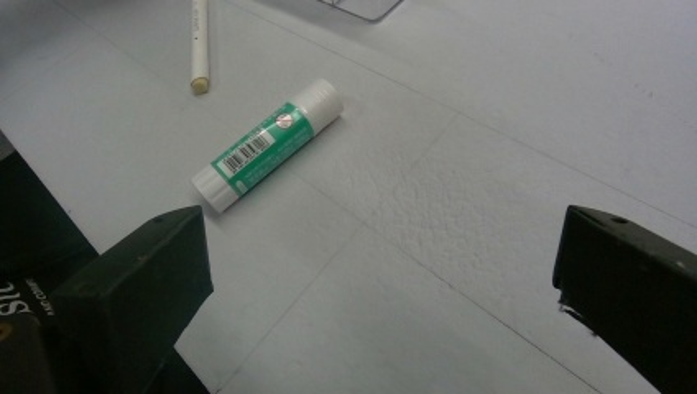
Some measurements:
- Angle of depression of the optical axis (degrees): 61°
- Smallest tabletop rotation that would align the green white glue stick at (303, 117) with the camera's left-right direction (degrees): 43°
